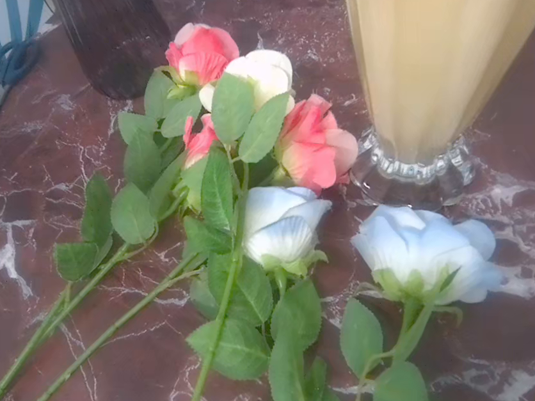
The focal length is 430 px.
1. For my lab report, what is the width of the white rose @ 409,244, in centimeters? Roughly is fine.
around 5 centimeters
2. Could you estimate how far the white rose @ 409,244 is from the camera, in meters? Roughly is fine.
around 0.27 meters
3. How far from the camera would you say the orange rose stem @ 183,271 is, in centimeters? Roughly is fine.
around 36 centimeters
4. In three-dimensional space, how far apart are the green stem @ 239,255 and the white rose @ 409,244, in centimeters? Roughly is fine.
around 11 centimeters
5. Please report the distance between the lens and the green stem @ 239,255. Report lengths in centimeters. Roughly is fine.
around 31 centimeters
